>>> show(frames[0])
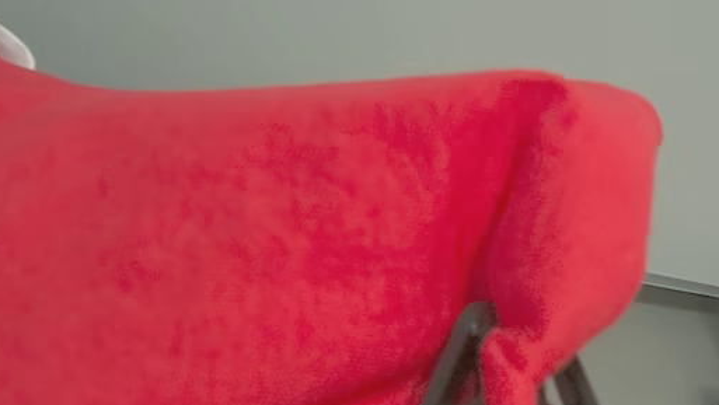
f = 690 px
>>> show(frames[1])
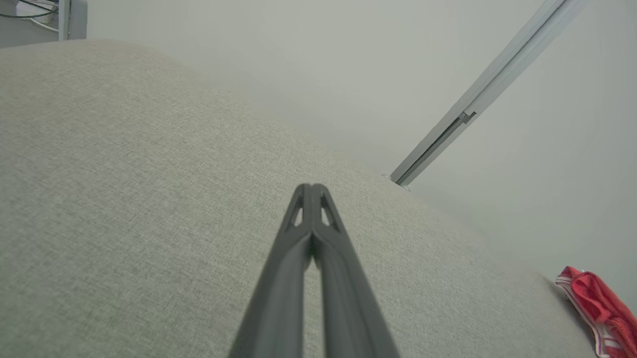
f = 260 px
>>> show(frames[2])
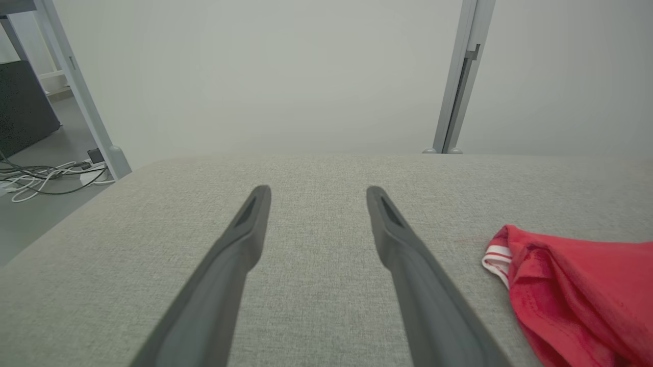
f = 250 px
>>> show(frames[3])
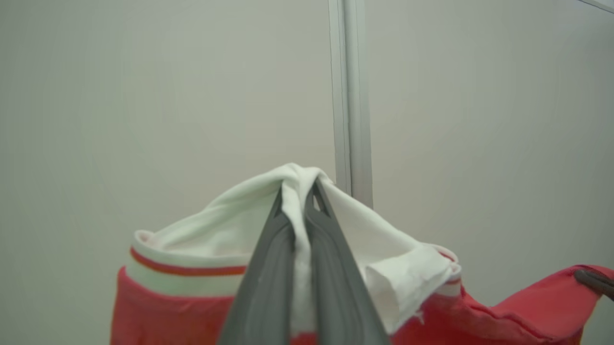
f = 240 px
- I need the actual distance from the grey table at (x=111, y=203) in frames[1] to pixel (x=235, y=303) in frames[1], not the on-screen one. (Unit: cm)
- The distance from the grey table at (x=111, y=203) in frames[1] to pixel (x=235, y=303) in frames[1] is 11.5 centimeters.
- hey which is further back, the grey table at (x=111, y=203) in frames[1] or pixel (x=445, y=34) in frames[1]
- Seen from the camera, of the grey table at (x=111, y=203) in frames[1] and pixel (x=445, y=34) in frames[1] the further one is pixel (x=445, y=34) in frames[1].
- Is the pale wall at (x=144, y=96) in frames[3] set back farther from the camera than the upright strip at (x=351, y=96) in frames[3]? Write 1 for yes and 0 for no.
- 0
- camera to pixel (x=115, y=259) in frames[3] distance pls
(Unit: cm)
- The depth of pixel (x=115, y=259) in frames[3] is 31.0 centimeters.
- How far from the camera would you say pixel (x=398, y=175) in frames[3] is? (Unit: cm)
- From where the picture was taken, pixel (x=398, y=175) in frames[3] is about 44.1 centimeters away.
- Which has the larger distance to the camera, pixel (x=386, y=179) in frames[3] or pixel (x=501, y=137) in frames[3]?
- Of the two, pixel (x=386, y=179) in frames[3] and pixel (x=501, y=137) in frames[3], the farther is pixel (x=501, y=137) in frames[3].
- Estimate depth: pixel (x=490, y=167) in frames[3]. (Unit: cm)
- The camera depth at pixel (x=490, y=167) in frames[3] is 50.3 centimeters.
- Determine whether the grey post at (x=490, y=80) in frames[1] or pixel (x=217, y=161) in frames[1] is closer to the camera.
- Looking at the grey post at (x=490, y=80) in frames[1] and pixel (x=217, y=161) in frames[1], what sits nearer the lens is pixel (x=217, y=161) in frames[1].
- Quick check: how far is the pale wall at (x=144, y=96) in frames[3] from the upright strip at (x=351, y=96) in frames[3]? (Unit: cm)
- The distance separating the pale wall at (x=144, y=96) in frames[3] and the upright strip at (x=351, y=96) in frames[3] is roughly 32.3 centimeters.
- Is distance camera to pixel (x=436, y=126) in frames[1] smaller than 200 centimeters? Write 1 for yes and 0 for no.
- 1
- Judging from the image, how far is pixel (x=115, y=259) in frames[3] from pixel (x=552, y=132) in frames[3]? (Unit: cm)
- Going straight from pixel (x=115, y=259) in frames[3] to pixel (x=552, y=132) in frames[3] covers 89.9 centimeters.
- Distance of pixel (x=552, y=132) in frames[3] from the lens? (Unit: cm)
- Pixel (x=552, y=132) in frames[3] has a depth from the camera of 53.2 centimeters.
